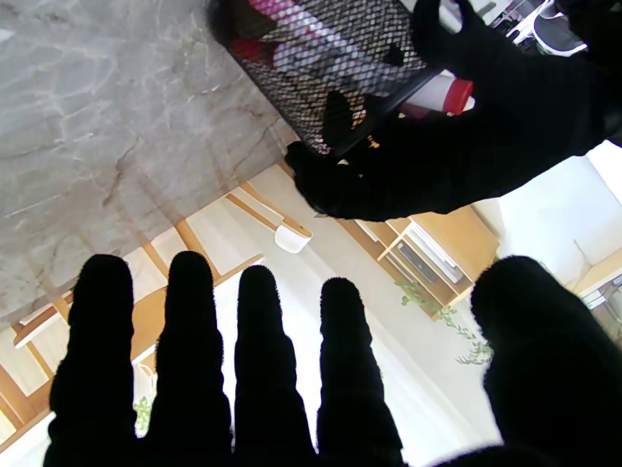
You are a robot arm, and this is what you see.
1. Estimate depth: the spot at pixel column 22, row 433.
Roughly 34.5 centimeters.
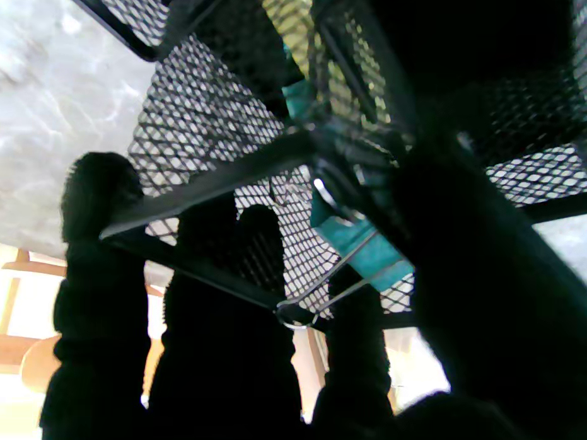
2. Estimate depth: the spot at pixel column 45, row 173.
Roughly 20.2 centimeters.
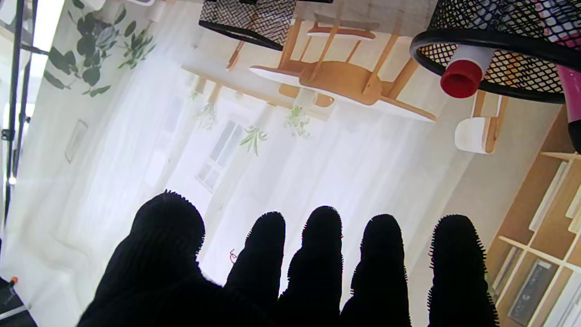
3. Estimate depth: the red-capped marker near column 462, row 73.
Roughly 11.7 centimeters.
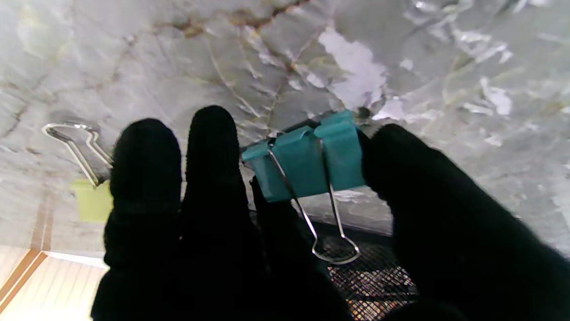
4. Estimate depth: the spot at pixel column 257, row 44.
Roughly 7.9 centimeters.
